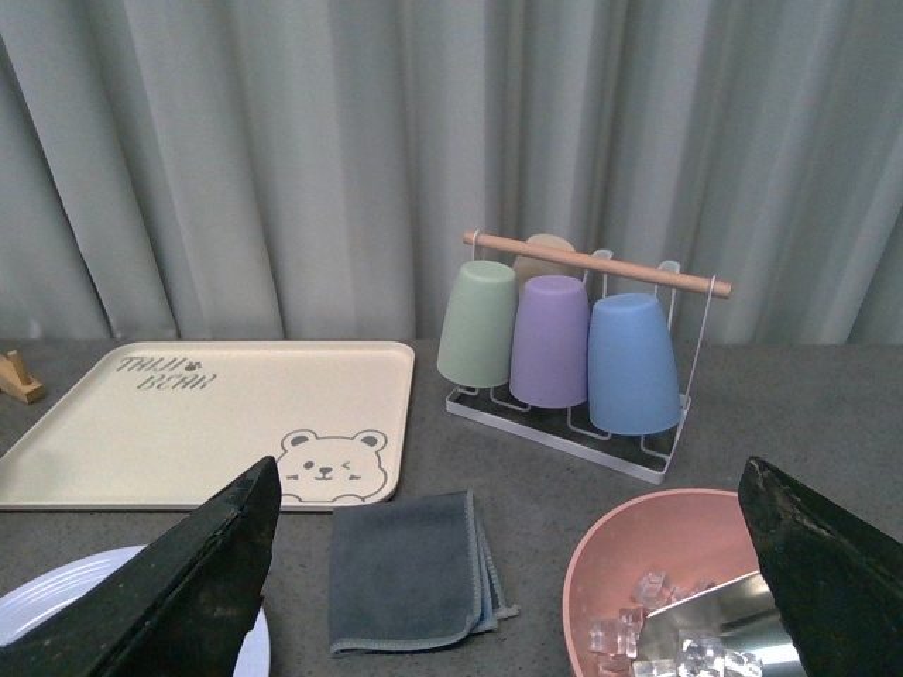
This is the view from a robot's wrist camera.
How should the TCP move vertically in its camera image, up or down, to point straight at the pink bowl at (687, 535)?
The answer is down.
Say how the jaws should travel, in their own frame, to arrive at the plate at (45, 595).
Move the gripper 29.8 centimeters left, 28.3 centimeters down and 17.7 centimeters forward.
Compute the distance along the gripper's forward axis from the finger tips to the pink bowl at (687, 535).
I'd say 18.8 centimeters.
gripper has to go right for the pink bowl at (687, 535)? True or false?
true
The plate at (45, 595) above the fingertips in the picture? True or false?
False.
